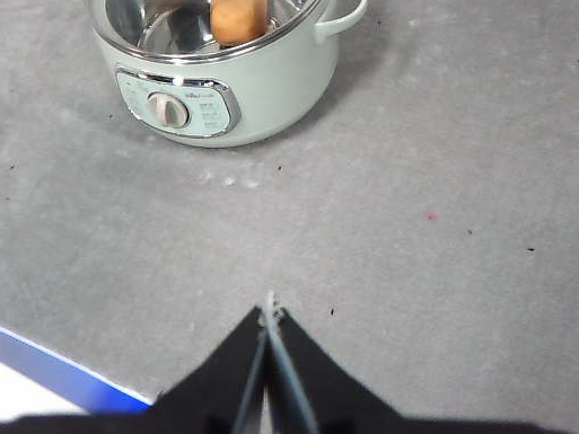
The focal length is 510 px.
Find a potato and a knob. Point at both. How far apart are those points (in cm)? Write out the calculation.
Potato: pixel (239, 0), depth ≈ 51.3 cm
Knob: pixel (169, 111), depth ≈ 47.7 cm
Gap in the image plane ≈ 13.4 cm
Depth gap = 51.3 − 47.7 = 3.6 cm
Total distance = √(gap in the image plane² + depth gap²) = √(13.4² + 3.6²) = 13.9 cm
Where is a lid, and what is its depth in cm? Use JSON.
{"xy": [147, 3], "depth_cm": 57.1}
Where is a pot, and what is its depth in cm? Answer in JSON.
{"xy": [204, 94], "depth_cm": 45.3}
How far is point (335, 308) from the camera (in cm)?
44.7
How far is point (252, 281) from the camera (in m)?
0.469
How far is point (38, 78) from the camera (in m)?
0.632
